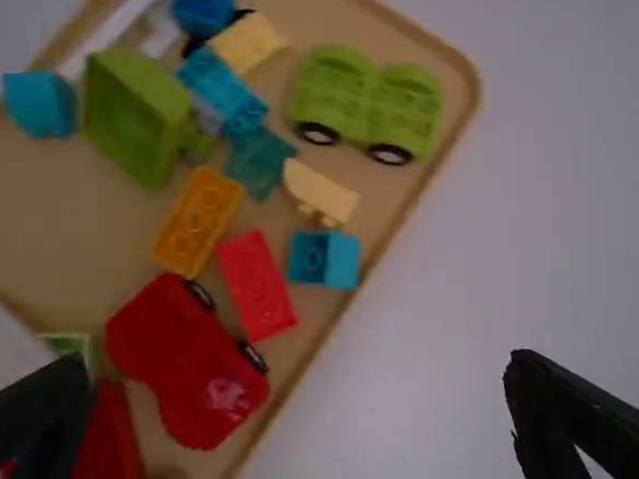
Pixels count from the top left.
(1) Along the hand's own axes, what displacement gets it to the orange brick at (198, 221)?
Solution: 6.1 centimetres to the left, 4.3 centimetres down and 16.4 centimetres forward
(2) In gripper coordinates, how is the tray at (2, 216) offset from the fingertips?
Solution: 19.5 centimetres to the left, 4.9 centimetres down and 18.2 centimetres forward
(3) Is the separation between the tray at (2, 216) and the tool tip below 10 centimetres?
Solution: nope
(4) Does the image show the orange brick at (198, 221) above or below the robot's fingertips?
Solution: above
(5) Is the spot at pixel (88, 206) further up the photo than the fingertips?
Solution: yep
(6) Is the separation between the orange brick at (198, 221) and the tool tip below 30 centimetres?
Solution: yep
